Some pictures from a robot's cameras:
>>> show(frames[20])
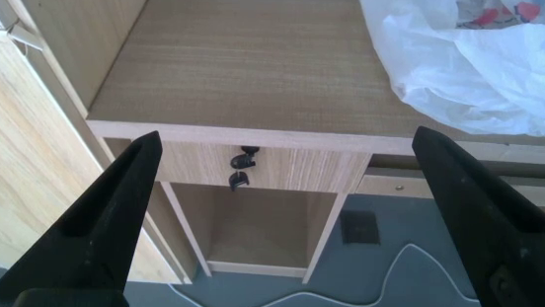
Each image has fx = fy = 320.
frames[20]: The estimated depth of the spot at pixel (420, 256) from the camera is 36 inches.
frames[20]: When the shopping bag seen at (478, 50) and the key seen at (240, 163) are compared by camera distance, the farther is the key.
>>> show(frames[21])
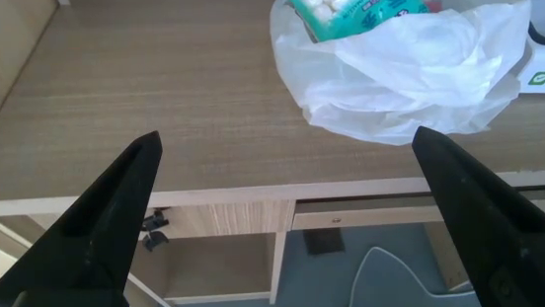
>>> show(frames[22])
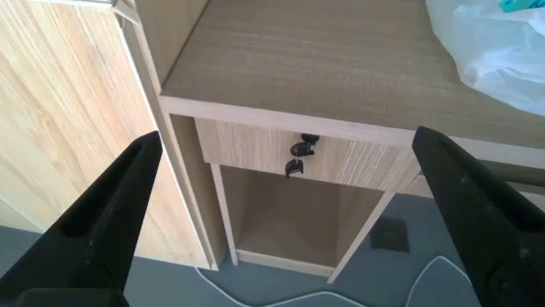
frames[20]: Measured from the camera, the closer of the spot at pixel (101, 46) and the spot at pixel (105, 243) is the spot at pixel (105, 243).
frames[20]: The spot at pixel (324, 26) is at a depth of 17 inches.
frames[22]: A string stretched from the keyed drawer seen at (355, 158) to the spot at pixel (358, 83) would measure 3 inches.
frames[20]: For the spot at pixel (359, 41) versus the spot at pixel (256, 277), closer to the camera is the spot at pixel (359, 41).
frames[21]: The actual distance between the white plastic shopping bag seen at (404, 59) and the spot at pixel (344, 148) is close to 4 inches.
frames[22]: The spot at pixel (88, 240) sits 3 inches from the camera.
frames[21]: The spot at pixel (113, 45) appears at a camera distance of 15 inches.
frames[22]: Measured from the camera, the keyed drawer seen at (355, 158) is 15 inches away.
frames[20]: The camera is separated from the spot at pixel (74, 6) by 11 inches.
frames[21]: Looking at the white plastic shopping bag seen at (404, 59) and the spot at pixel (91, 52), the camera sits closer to the white plastic shopping bag seen at (404, 59).
